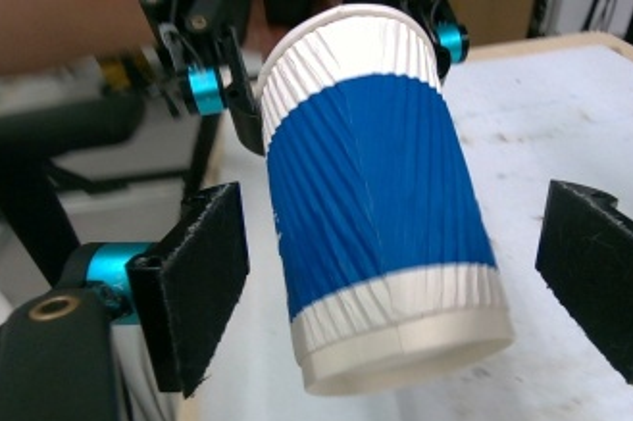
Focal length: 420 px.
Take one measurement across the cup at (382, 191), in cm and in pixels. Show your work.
Real span: about 5.2 cm
Edges: (275, 220), (467, 170)
Span in the image = sqrt((467 - 275)^2 + (220 - 170)^2) = 198 px
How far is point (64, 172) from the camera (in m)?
1.423
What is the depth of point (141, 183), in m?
1.479
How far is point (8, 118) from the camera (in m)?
0.403
